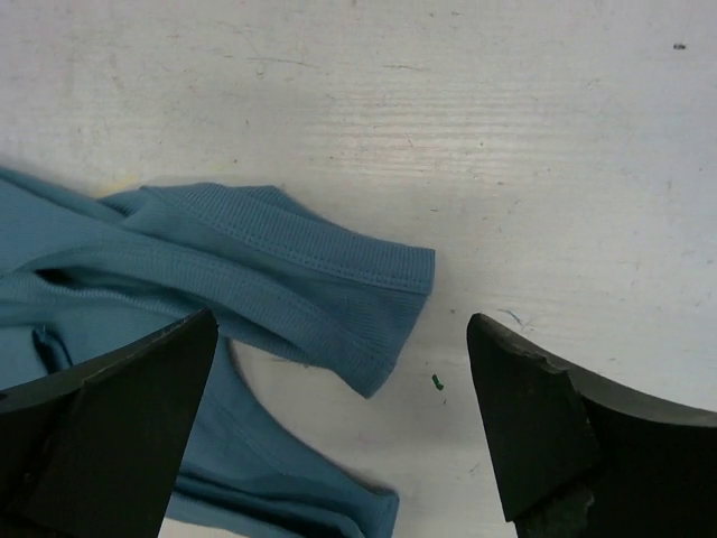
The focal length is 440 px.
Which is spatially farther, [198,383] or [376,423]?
[376,423]

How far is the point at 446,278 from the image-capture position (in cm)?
19.3

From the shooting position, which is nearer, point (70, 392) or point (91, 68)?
point (70, 392)

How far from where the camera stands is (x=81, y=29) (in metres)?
0.19

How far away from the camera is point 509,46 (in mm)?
172

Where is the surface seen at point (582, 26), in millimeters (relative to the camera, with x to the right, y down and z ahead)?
(86, -97, 168)

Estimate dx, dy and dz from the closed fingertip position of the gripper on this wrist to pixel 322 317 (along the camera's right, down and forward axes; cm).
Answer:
(-0.9, 0.1, 3.9)

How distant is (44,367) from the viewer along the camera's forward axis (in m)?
0.21

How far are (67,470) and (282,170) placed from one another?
0.467 feet

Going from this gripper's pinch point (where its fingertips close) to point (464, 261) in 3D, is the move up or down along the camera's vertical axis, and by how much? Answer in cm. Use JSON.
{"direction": "up", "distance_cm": 2.3}

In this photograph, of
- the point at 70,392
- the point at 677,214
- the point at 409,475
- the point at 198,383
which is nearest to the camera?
the point at 70,392

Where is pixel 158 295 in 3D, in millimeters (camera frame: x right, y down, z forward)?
(-90, 9, 196)

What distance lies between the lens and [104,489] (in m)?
0.08

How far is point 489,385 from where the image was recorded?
0.409ft

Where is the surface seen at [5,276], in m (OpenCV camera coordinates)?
(-0.156, 0.000, 0.191)

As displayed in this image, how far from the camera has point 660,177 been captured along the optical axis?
17.5 centimetres

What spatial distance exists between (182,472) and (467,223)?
0.19 m

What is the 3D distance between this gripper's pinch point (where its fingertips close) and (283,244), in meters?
0.05

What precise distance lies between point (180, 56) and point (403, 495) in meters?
0.23

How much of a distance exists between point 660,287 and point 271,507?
0.20m

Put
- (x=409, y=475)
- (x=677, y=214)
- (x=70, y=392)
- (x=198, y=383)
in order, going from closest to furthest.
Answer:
1. (x=70, y=392)
2. (x=198, y=383)
3. (x=677, y=214)
4. (x=409, y=475)

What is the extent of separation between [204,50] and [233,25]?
1.6cm

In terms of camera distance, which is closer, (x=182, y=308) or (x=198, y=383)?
(x=198, y=383)

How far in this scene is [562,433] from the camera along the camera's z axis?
8.0 cm

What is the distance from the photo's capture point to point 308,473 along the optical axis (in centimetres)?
21.3

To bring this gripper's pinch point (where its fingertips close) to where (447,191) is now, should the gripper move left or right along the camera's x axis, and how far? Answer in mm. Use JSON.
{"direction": "right", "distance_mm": 44}

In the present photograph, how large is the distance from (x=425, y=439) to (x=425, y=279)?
0.265 feet
